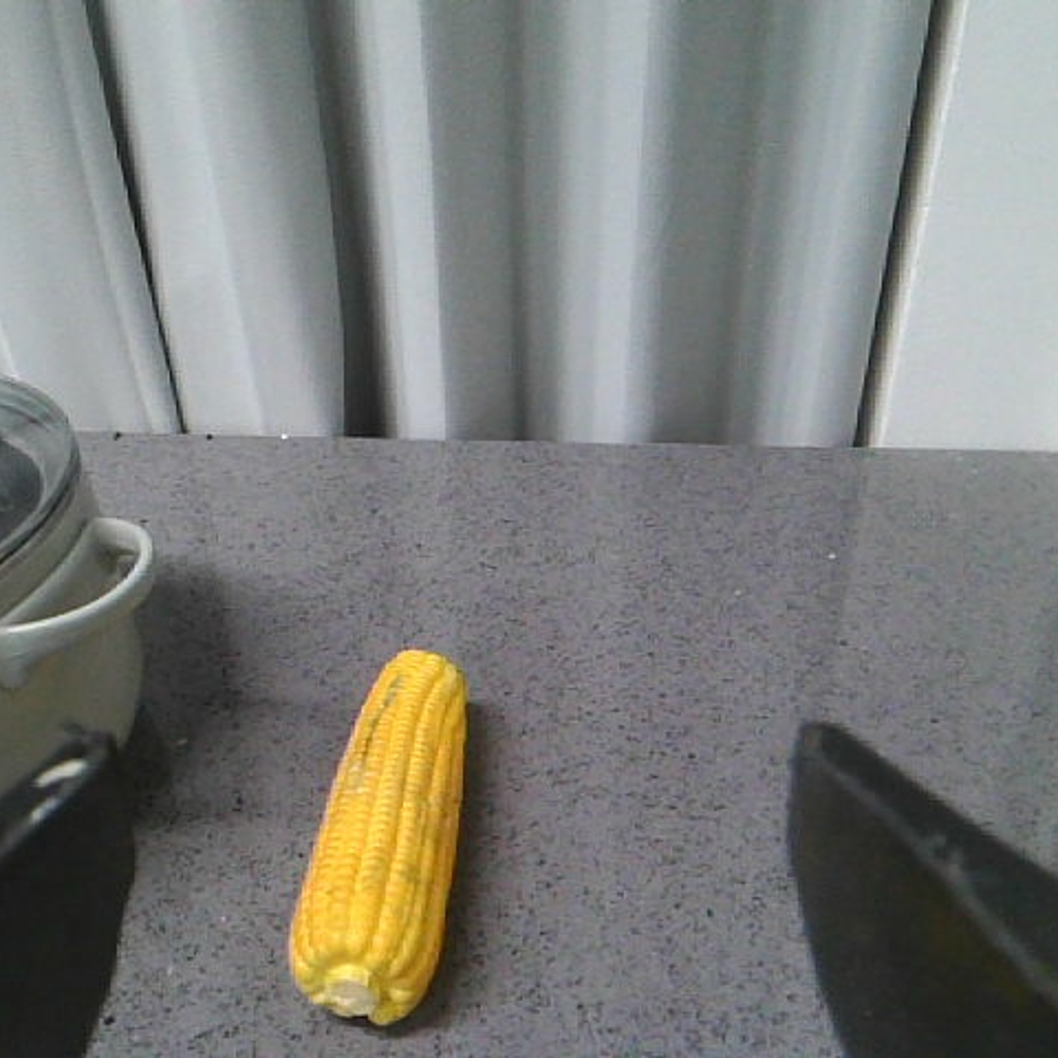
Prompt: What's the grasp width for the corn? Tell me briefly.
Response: Something like 5.0 cm.

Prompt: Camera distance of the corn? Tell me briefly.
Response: Close to 37.3 cm.

